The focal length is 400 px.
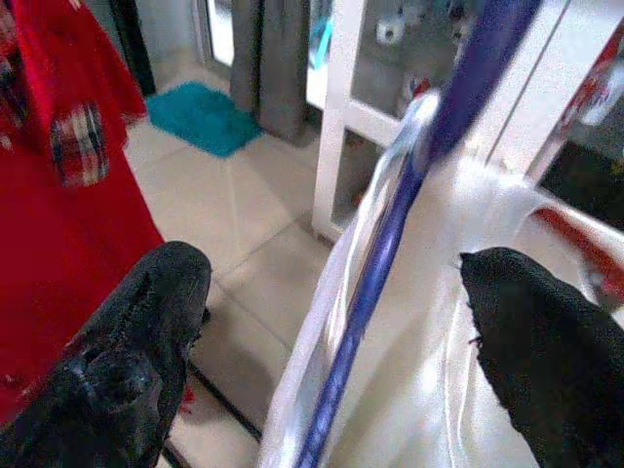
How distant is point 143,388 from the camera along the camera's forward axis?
0.06 metres

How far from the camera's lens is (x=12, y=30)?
336mm

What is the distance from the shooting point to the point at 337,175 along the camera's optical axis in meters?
0.90

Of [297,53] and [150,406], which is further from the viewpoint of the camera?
[297,53]

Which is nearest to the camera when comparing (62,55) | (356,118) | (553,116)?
(62,55)

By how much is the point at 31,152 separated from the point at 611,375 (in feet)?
1.49

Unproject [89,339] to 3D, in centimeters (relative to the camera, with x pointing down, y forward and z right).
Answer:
(1.8, 6.2, -3.6)

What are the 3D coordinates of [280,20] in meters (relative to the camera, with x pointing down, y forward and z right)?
(-0.579, 1.071, -0.084)

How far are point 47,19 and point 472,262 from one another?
0.44 meters

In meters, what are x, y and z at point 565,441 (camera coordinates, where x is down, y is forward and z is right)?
(0.035, 0.064, 0.043)

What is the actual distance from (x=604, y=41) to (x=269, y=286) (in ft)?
2.62

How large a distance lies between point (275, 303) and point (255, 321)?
0.213 feet

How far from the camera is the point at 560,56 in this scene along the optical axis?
49.9cm

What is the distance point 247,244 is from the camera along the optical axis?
1080mm

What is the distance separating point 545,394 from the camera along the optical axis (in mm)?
70

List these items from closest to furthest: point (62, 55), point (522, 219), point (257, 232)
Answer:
point (522, 219) → point (62, 55) → point (257, 232)

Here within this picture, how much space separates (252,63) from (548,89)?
92.8cm

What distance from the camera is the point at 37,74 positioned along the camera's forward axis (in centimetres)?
35.2

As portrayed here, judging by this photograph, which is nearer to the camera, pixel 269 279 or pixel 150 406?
pixel 150 406

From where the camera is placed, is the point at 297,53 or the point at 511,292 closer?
the point at 511,292

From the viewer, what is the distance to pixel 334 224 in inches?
39.57

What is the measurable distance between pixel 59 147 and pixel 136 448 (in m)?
0.42

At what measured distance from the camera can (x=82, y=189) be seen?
1.414 ft
